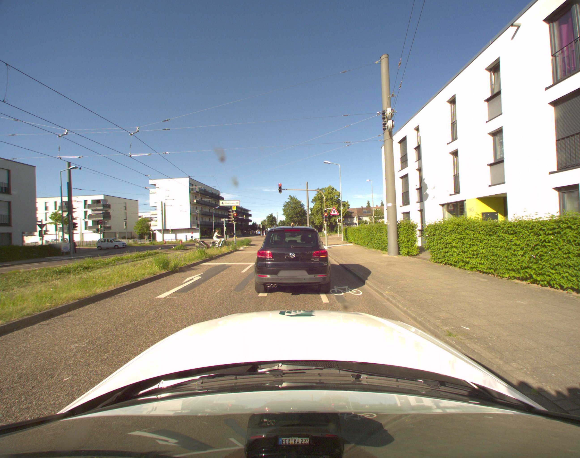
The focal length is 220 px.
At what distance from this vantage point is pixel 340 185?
23.4 m

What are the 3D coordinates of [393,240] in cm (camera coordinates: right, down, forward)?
(487, 60, 1067)

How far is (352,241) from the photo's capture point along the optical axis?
20600 millimetres

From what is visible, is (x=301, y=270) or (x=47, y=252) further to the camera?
(x=47, y=252)

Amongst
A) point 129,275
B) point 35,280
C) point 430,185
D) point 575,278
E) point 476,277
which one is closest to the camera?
point 575,278

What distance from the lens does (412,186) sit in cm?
1579

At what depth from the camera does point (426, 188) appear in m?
14.2

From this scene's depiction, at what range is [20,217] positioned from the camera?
20.8 m

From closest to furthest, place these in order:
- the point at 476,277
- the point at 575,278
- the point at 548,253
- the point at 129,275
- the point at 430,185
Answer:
the point at 575,278
the point at 548,253
the point at 476,277
the point at 129,275
the point at 430,185

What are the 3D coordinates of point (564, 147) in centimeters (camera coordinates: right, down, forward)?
(887, -259, 711)

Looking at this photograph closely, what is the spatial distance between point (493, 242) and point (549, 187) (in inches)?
164

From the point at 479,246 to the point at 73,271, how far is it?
15.2 meters

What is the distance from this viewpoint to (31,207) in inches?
854

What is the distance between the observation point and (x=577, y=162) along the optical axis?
6.81m

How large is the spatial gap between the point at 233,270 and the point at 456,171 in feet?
41.5

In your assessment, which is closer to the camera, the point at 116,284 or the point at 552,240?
the point at 552,240

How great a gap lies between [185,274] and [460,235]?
925 cm

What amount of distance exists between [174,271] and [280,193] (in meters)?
13.1

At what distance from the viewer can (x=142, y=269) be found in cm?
761

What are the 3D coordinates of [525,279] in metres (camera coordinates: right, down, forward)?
(5.41, 1.19, 5.07)

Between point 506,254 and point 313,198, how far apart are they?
151 ft

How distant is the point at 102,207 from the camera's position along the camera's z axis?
2297 inches

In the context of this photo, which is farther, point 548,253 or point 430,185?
point 430,185
